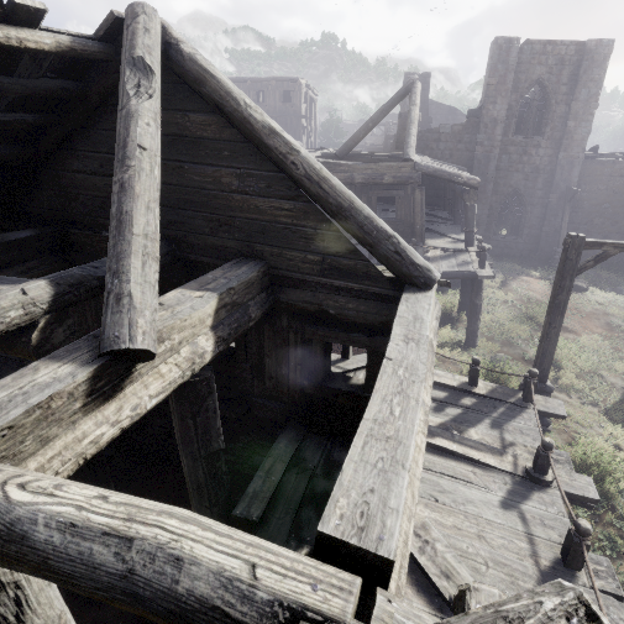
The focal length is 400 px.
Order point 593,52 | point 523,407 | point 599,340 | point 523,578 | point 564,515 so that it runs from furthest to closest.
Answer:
1. point 593,52
2. point 599,340
3. point 523,407
4. point 564,515
5. point 523,578

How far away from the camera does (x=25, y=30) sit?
4344 millimetres

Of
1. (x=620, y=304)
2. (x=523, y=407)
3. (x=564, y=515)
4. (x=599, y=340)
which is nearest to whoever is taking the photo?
(x=564, y=515)

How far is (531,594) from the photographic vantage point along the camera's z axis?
1.43 meters

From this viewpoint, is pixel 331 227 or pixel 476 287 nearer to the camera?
pixel 331 227

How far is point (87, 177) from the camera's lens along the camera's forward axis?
6616 millimetres

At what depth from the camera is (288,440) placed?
23.0 ft

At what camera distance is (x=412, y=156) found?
566 inches

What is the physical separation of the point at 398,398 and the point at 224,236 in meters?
4.07

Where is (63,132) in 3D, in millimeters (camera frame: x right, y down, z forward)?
(-3955, -2869, 6266)

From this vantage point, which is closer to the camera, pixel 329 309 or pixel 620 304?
pixel 329 309

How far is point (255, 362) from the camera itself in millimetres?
7266

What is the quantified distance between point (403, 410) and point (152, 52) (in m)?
5.02

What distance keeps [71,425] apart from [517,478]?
255 inches

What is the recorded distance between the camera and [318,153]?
18652 millimetres

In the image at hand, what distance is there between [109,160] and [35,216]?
7.14ft

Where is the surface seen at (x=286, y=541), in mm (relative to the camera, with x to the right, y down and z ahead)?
(-334, 3002, 5360)

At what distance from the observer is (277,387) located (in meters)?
7.39

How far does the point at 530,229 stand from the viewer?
958 inches

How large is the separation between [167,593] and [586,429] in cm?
1090

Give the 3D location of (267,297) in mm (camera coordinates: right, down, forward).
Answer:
(-671, -238, 6029)

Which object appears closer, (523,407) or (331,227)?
(331,227)

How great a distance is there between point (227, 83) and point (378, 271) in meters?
3.26
